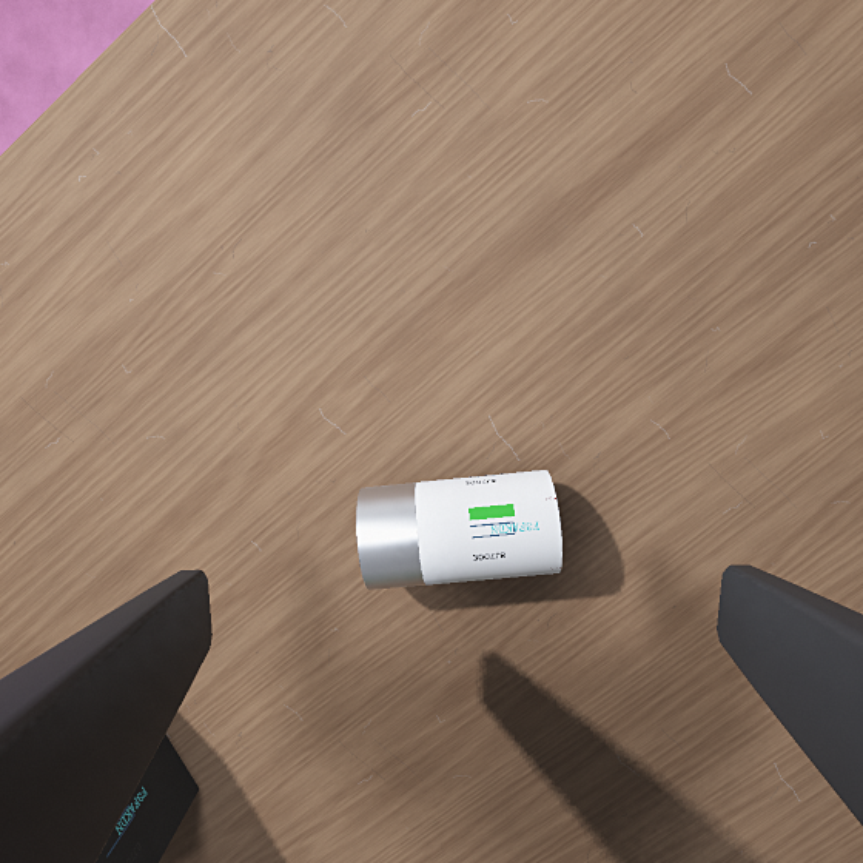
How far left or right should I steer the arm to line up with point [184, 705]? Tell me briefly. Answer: Roughly 9.9 cm left for point [184, 705].
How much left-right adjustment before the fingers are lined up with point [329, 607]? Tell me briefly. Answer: For point [329, 607]: 4.3 cm left.
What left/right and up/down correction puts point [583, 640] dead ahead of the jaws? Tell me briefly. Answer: Shift 4.9 cm right and 5.4 cm down.
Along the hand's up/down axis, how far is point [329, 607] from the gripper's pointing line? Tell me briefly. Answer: A correction of 4.2 cm down.
